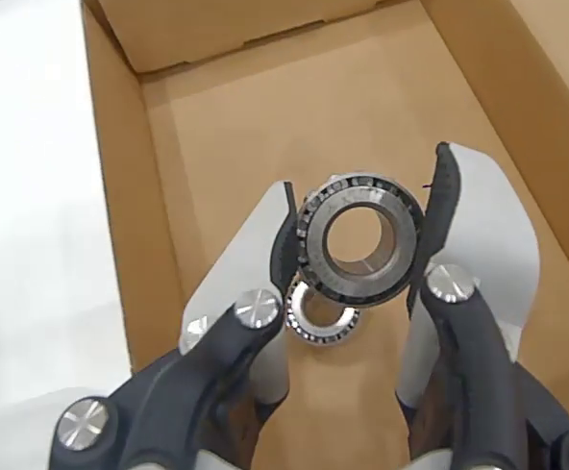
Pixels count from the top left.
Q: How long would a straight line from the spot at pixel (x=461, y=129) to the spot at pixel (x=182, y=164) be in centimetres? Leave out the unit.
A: 17
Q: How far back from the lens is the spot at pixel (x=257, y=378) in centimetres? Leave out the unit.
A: 9
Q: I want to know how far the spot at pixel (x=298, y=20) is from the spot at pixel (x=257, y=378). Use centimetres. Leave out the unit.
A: 26
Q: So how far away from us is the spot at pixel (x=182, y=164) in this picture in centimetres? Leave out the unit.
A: 28
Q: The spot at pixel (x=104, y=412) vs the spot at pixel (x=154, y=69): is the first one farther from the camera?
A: Nope.
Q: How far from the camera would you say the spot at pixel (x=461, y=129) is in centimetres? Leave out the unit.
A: 26
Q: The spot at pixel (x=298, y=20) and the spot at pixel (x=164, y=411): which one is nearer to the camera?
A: spot at pixel (x=164, y=411)
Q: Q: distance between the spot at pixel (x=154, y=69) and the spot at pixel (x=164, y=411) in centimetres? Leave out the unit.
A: 26
